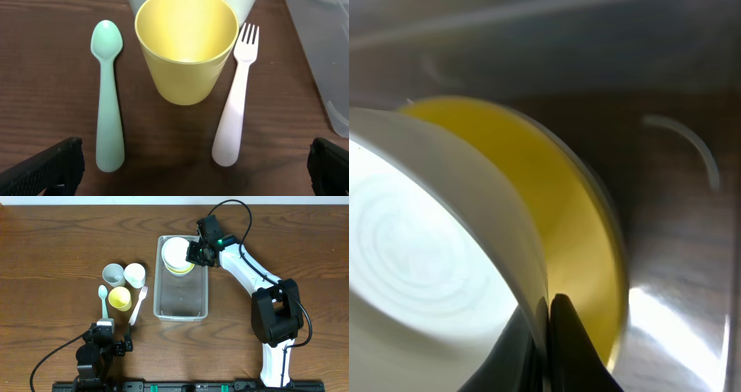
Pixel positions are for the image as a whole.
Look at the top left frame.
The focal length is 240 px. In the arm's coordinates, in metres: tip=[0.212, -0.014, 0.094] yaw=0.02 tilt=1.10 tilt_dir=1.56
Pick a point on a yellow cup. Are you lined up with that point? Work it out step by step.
Yellow cup: at (186, 45)
Spot straight below the gripper: (182, 193)
Error right in the image ≈ -0.001 m
Error up in the image ≈ 0.126 m
Image right, in the arm's axes = (cos(yaw), sin(yaw)) = (cos(0.02), sin(0.02)) = (1.000, 0.020)
Image up, in the arm's axes = (-sin(yaw), cos(yaw)) = (-0.020, 1.000)
Move = error right × image right + error up × image up = -0.001 × (1.000, 0.020) + 0.126 × (-0.020, 1.000) = (-0.004, 0.126) m
New position = tip + move = (0.212, -0.014) + (-0.004, 0.126) = (0.208, 0.112) m
Distance to move = √((-0.004)² + 0.126²) = 0.126 m
Lined up (within 0.02 m)? 0.126 ≥ 0.02, so no
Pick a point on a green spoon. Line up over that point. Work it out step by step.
Green spoon: at (107, 95)
Spot straight below the gripper: (182, 193)
Error right in the image ≈ -0.072 m
Error up in the image ≈ 0.079 m
Image right, in the arm's axes = (cos(yaw), sin(yaw)) = (cos(0.02), sin(0.02)) = (1.000, 0.020)
Image up, in the arm's axes = (-sin(yaw), cos(yaw)) = (-0.020, 1.000)
Move = error right × image right + error up × image up = -0.072 × (1.000, 0.020) + 0.079 × (-0.020, 1.000) = (-0.074, 0.078) m
New position = tip + move = (0.212, -0.014) + (-0.074, 0.078) = (0.138, 0.064) m
Distance to move = √((-0.074)² + 0.078²) = 0.108 m
Lined up already (within 0.02 m)? 0.108 ≥ 0.02, so no
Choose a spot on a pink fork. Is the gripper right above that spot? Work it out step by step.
Pink fork: at (235, 107)
Spot straight below the gripper: (182, 193)
Error right in the image ≈ 0.046 m
Error up in the image ≈ 0.073 m
Image right, in the arm's axes = (cos(yaw), sin(yaw)) = (cos(0.02), sin(0.02)) = (1.000, 0.020)
Image up, in the arm's axes = (-sin(yaw), cos(yaw)) = (-0.020, 1.000)
Move = error right × image right + error up × image up = 0.046 × (1.000, 0.020) + 0.073 × (-0.020, 1.000) = (0.045, 0.074) m
New position = tip + move = (0.212, -0.014) + (0.045, 0.074) = (0.257, 0.060) m
Distance to move = √(0.045² + 0.074²) = 0.087 m
Lined up (within 0.02 m)? 0.087 ≥ 0.02, so no
